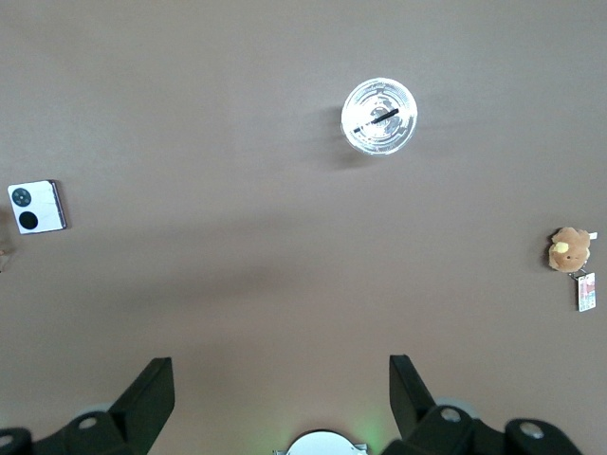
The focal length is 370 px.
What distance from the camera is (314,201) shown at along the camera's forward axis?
24.88 inches

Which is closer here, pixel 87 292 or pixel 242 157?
pixel 242 157

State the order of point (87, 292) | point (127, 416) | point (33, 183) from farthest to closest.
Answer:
point (87, 292)
point (33, 183)
point (127, 416)

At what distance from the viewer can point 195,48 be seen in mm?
584

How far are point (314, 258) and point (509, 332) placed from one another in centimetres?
39.3

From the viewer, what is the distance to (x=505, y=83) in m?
0.593

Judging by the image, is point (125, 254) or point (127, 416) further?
point (125, 254)

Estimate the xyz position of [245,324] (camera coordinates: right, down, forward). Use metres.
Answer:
(-0.112, 0.176, 0.676)

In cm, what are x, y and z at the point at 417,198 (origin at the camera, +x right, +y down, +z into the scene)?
(19.3, -5.2, 63.1)

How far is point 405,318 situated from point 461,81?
419mm

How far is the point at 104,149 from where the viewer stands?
61.4cm

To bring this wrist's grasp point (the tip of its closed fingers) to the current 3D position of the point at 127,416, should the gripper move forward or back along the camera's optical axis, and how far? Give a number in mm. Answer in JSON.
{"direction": "back", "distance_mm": 51}

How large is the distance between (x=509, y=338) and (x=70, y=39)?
919mm

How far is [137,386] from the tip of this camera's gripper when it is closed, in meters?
0.061

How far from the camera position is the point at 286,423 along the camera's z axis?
718mm

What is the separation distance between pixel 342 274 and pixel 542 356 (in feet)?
1.371

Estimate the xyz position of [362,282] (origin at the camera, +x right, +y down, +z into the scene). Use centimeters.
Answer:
(10.2, 9.7, 66.1)

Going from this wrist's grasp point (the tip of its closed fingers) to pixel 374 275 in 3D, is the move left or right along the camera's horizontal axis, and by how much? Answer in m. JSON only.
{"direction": "right", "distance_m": 0.133}

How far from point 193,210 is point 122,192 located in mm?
125

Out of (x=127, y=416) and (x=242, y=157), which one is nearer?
(x=127, y=416)

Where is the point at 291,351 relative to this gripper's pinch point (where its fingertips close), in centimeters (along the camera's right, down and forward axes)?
(-1.6, 16.9, 52.3)

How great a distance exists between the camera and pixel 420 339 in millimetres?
683

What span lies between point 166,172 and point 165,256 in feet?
0.488

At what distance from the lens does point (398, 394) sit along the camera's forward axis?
5.35 inches

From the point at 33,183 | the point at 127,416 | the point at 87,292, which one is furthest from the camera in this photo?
the point at 87,292

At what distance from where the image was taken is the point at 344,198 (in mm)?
631

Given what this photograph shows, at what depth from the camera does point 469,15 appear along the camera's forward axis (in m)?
0.573
